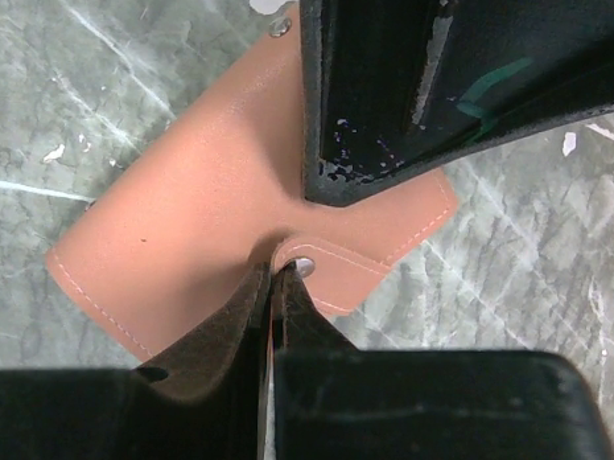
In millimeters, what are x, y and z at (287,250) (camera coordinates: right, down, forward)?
(-6, 6, 147)

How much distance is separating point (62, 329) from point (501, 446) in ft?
0.511

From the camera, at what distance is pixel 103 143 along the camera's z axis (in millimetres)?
144

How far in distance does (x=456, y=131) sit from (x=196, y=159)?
0.067m

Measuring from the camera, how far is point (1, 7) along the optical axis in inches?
4.97

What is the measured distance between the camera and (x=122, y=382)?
33 millimetres

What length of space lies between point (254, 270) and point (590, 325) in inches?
6.59

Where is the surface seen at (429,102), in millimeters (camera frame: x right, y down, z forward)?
(25, -26, 106)

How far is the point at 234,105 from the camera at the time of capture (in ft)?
0.446

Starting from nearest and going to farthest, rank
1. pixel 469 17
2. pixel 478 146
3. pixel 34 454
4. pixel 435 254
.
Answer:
pixel 34 454, pixel 469 17, pixel 478 146, pixel 435 254

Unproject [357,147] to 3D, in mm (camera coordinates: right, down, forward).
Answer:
(12, -19, 122)

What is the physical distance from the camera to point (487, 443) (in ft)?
0.102

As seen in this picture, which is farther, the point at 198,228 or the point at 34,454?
the point at 198,228

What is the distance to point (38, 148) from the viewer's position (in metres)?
0.140

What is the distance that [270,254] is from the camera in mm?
152

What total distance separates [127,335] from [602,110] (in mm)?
129

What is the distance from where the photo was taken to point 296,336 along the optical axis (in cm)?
9.3

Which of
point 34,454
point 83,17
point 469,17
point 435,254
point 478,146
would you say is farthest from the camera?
point 435,254

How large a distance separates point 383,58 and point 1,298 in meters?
0.128

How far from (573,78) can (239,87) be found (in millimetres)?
79

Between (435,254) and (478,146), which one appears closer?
(478,146)

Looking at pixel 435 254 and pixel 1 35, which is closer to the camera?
pixel 1 35

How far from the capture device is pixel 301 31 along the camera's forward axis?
90 mm
